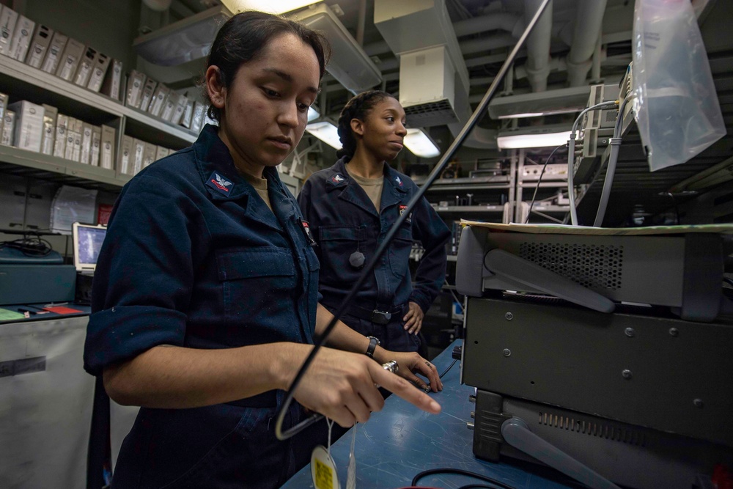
Question: Ignore everything else; how wide is the female sailor in navy coveralls at <366, 222>? Tell me briefly.
Answer: I'd say 0.4 m.

Question: From the camera, how far is the small labeled box at <49, 129>? Tell me briefly.
Answer: About 1.4 m.

